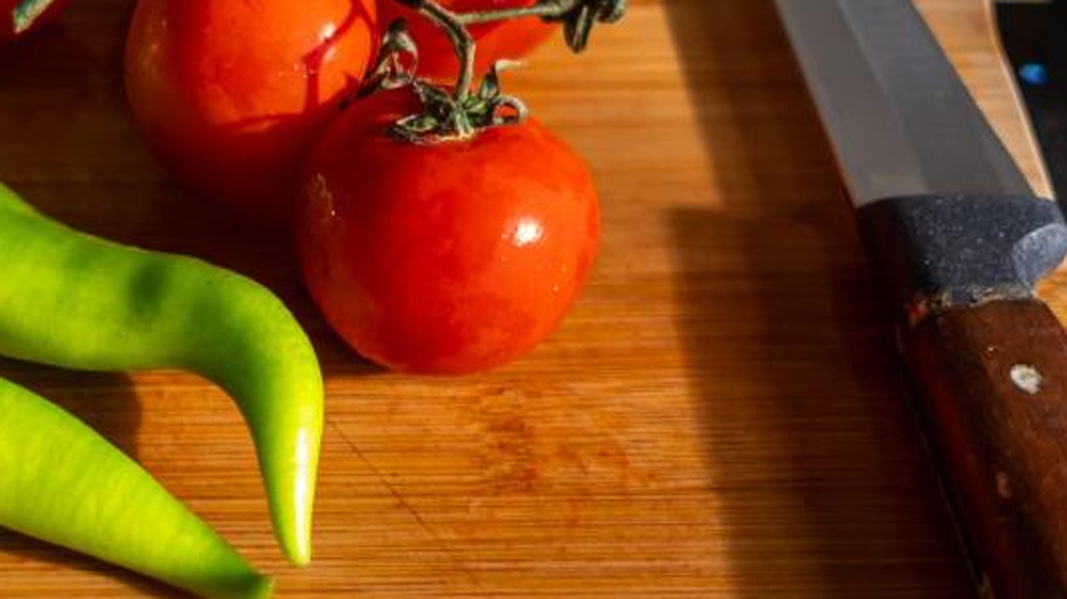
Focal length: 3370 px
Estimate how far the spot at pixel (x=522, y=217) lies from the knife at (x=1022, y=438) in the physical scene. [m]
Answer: 0.079 metres
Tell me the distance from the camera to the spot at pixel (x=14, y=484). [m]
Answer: 0.494 metres
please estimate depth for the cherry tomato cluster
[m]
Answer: 0.521 metres
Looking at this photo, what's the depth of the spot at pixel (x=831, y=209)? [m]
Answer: 0.558 metres
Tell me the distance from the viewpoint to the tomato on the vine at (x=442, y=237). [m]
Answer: 0.498 metres
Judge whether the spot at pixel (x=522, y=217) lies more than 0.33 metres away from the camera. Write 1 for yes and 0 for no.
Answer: 1
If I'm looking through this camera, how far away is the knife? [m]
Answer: 0.492 metres
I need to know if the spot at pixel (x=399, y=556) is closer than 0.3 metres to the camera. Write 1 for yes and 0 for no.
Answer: 0
